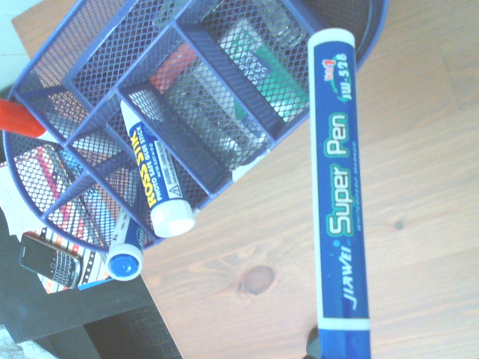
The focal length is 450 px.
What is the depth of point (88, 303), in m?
0.80
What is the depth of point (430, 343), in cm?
34.1
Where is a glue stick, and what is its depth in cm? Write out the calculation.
Location: (153, 183)
Edges: (139, 171), (171, 162)
Span in the image = sqrt((171 - 139)^2 + (171 - 162)^2) = 33 px
Actual span: about 1.7 cm
Distance from the camera = focal length * actual span / span in the image = 450 * 1.7 / 33 = 23.2 cm
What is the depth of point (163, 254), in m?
0.38
